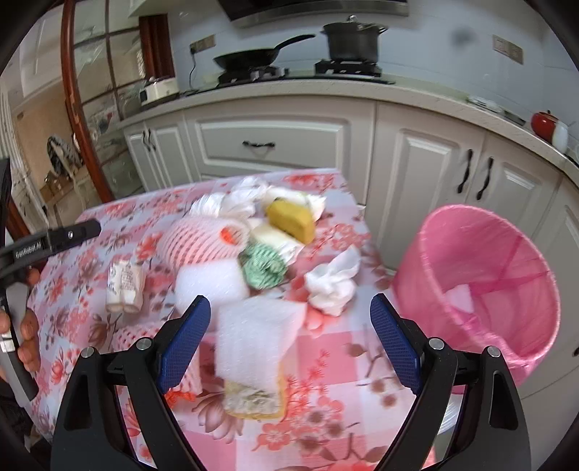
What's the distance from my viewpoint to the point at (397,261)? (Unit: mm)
about 734 mm
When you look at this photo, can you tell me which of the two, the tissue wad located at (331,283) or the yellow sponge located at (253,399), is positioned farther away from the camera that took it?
the tissue wad
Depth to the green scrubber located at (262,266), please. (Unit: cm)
about 23.9 cm
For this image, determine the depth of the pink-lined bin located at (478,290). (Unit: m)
about 0.283 m
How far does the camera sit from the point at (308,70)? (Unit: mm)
about 907 mm
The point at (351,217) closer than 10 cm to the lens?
no
